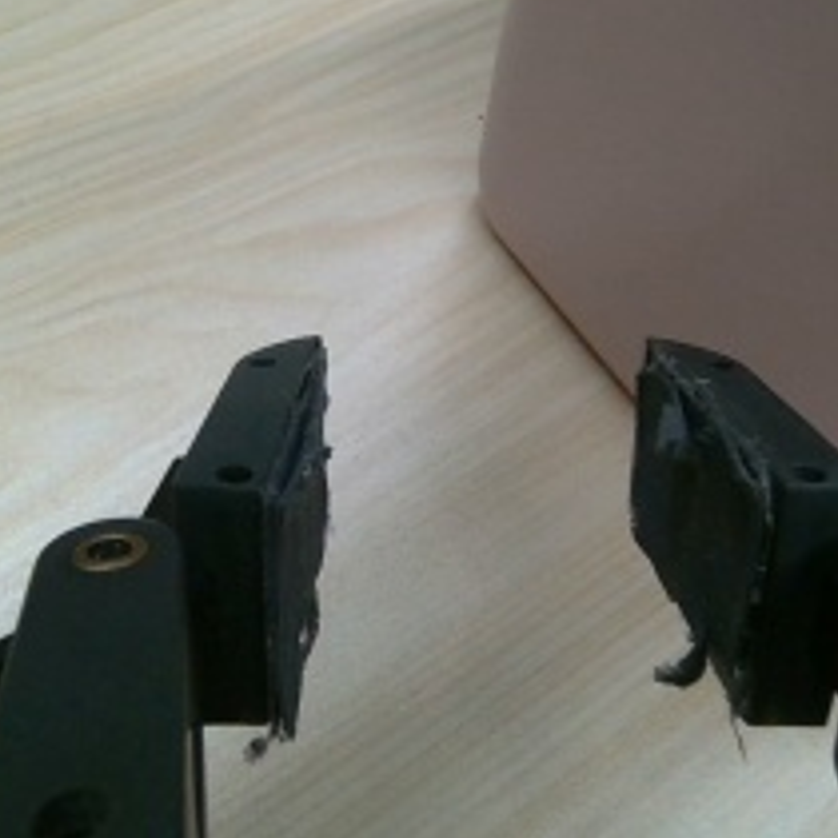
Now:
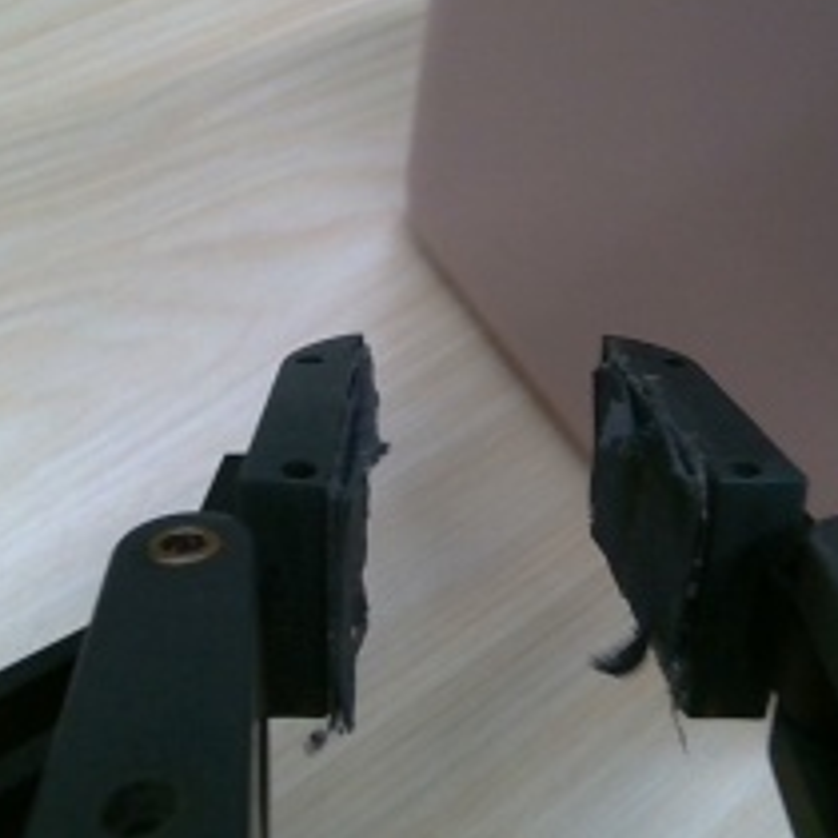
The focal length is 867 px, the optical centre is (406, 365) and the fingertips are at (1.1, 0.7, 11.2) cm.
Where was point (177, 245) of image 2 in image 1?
[250, 236]
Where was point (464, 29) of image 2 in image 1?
[538, 26]
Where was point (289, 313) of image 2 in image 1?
[364, 302]
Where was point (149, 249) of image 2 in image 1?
[223, 241]
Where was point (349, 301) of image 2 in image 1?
[424, 289]
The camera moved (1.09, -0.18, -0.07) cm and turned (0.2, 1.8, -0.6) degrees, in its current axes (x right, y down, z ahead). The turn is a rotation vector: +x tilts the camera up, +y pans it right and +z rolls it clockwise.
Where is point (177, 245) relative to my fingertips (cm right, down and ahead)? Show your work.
In image 1: (250, 236)
Lens distortion: small
With the camera's turn undone = (250, 236) rotated by (-0.2, -1.8, 0.6) degrees = (223, 237)
Shift in x = 223 - 177 = 46 px
Pixels from centre = 223 - 406 = -183 px
Depth = (focal length × move right - pixels from centre × move ahead) / shift = (867 × 1.09 - (-183) × (-0.07)) / 46 = (945.03 - 12.81) / 46 = 932.22 / 46 = 20.3 cm
Right of the camera = (x - centre x) × depth / focal length = (177 - 406) × 20.3 / 867 = -5.4 cm
Down from the camera = (y - centre y) × depth / focal length = (245 - 365) × 20.3 / 867 = -2.8 cm
From the fingertips = (right, down, depth) - fingertips = (-5.4, -2.8, 20.3) - (1.1, 0.7, 11.2) = (-6.5, -3.5, 9.1) cm
Between the fingers? no
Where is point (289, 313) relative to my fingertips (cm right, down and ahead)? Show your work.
In image 1: (364, 302)
Lens distortion: small
With the camera's turn undone = (364, 302) rotated by (-0.2, -1.8, 0.6) degrees = (337, 304)
Shift in x = 337 - 289 = 48 px
Pixels from centre = 337 - 406 = -69 px
Depth = (focal length × move right - pixels from centre × move ahead) / shift = (867 × 1.09 - (-69) × (-0.07)) / 48 = (945.03 - 4.83) / 48 = 940.2 / 48 = 19.6 cm
Right of the camera = (x - centre x) × depth / focal length = (289 - 406) × 19.6 / 867 = -2.6 cm
Down from the camera = (y - centre y) × depth / focal length = (313 - 365) × 19.6 / 867 = -1.2 cm
From the fingertips = (right, down, depth) - fingertips = (-2.6, -1.2, 19.6) - (1.1, 0.7, 11.2) = (-3.7, -1.9, 8.4) cm
Between the fingers? no
